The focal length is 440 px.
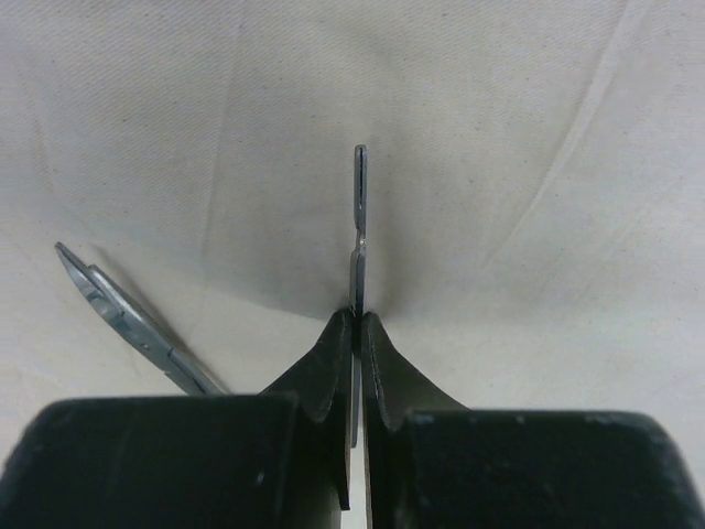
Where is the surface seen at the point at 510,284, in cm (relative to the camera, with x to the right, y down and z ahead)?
(5.0, 0.5, 14.5)

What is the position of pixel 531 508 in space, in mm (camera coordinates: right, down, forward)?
(12, 16, 29)

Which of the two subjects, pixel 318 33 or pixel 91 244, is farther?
pixel 91 244

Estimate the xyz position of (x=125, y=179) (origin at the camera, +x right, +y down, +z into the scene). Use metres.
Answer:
(-0.068, -0.026, 0.123)

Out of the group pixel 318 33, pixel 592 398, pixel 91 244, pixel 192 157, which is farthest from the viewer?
pixel 592 398

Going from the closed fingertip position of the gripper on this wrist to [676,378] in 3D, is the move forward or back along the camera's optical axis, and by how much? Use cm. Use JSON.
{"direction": "forward", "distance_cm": 2.5}

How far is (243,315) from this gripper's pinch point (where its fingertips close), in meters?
0.042

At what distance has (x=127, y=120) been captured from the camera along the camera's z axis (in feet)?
0.369

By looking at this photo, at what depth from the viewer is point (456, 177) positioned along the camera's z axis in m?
0.120

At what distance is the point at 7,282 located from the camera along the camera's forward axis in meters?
0.151

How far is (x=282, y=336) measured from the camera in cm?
16.4

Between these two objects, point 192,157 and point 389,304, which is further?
point 389,304

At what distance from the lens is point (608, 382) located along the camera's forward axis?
0.580 ft

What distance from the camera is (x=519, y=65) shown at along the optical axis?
10.1cm

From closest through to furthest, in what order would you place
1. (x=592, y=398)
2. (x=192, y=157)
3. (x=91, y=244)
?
(x=192, y=157)
(x=91, y=244)
(x=592, y=398)

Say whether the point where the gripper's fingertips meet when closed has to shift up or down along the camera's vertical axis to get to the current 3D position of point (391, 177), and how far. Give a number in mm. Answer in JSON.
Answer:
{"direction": "up", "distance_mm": 44}

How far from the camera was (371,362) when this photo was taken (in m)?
0.099

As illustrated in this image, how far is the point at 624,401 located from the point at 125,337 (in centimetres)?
20.5

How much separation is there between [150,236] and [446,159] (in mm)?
94

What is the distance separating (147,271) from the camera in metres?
0.146

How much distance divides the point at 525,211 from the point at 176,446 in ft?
0.384

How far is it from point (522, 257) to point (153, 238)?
117 mm

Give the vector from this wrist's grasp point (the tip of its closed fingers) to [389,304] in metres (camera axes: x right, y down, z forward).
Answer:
(0.011, -0.006, 0.002)

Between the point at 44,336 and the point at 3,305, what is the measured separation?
0.018 meters

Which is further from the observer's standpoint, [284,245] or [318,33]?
[284,245]

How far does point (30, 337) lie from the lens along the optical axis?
6.68 inches

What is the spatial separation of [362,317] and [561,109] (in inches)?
3.22
